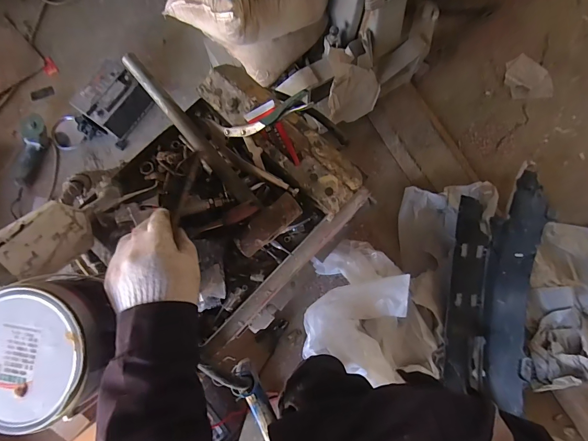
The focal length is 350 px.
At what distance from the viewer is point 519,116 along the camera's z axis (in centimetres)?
154.8

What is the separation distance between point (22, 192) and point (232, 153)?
128.4cm

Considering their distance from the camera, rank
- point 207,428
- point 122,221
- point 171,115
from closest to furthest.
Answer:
point 207,428 → point 122,221 → point 171,115

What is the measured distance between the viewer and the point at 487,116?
1549 millimetres

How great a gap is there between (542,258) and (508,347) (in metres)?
0.396

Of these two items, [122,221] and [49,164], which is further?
[49,164]

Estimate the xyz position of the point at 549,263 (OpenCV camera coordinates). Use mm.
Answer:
(1033, 173, 1416)

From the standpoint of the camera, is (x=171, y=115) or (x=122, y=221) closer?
(x=122, y=221)

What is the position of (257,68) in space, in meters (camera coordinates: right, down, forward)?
(-0.134, -0.566, 1.297)

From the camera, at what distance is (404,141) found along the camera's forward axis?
1.505 meters

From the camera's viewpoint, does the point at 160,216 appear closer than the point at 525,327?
Yes

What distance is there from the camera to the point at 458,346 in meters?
1.330

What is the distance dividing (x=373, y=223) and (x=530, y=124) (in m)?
0.841

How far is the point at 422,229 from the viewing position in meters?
1.442

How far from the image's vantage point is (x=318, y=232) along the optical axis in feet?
1.944

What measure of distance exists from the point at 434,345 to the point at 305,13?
128.3cm

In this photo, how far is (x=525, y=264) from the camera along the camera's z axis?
133.8 cm

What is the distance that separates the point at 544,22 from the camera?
5.512 feet

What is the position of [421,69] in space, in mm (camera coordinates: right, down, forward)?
(573, -677, 1570)

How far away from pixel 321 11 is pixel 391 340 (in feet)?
4.042

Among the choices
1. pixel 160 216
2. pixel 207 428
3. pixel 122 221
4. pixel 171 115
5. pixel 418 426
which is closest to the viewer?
pixel 418 426

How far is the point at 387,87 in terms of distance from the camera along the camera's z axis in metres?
1.465

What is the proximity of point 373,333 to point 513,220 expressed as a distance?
0.715m
